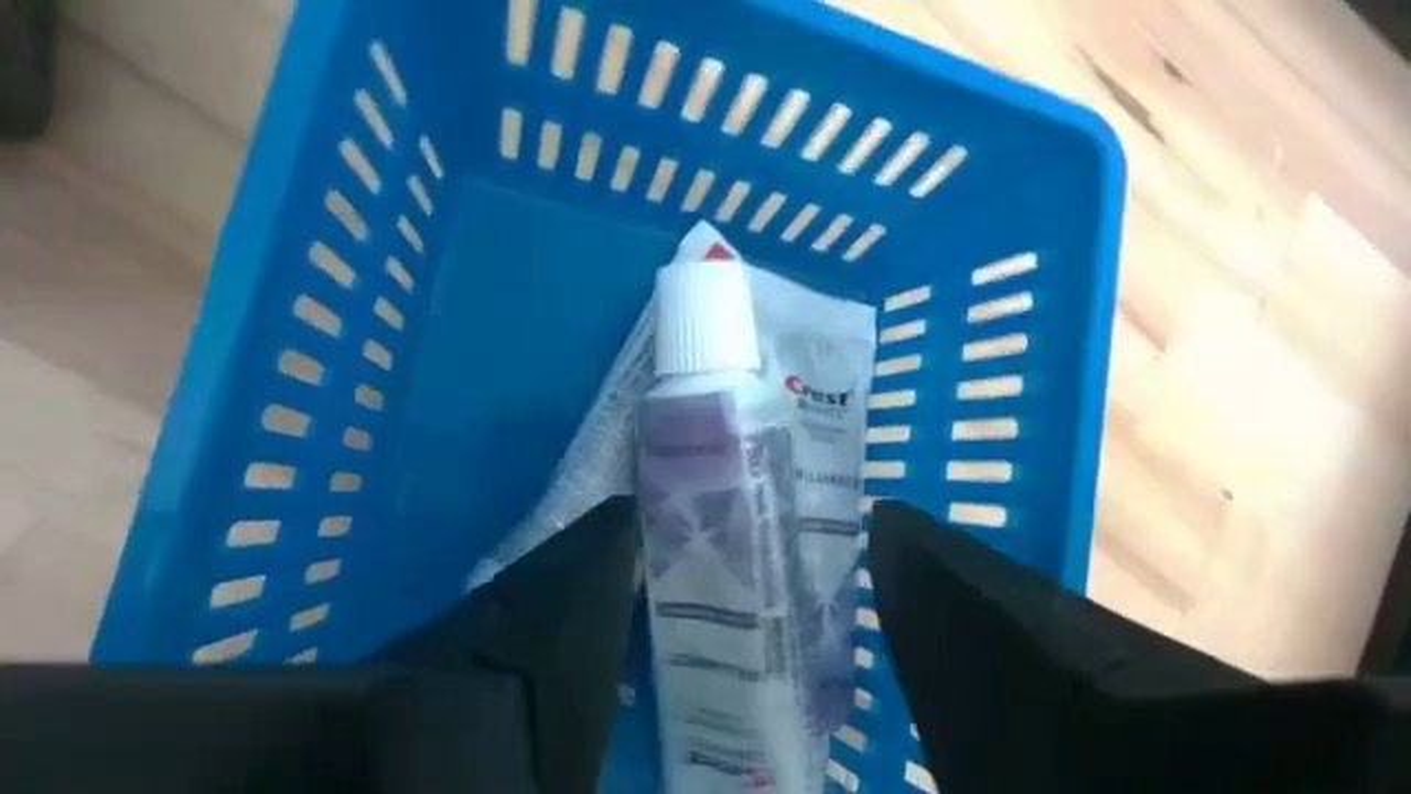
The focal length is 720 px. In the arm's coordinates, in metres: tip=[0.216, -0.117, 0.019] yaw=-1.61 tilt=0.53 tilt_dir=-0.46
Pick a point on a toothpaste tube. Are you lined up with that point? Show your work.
Toothpaste tube: pixel (717, 554)
Going straight down, the gripper lands at: (745, 520)
Gap right in the picture ~ -0.004 m
Gap up in the picture ~ -0.005 m
Picture right, in the arm's axes = (cos(yaw), sin(yaw)) = (cos(-1.61), sin(-1.61)) = (-0.039, -0.999)
Picture up, in the arm's axes = (-sin(yaw), cos(yaw)) = (0.999, -0.039)
Move = gap right * picture right + gap up * picture up = -0.004 * (-0.039, -0.999) + (-0.005) * (0.999, -0.039) = (-0.005, 0.004) m
New position = tip + move = (0.216, -0.117) + (-0.005, 0.004) = (0.211, -0.113) m
Length of the move = sqrt((-0.005)**2 + 0.004**2) = 0.006 m
Lined up (within 0.02 m)? 0.006 < 0.02, so yes
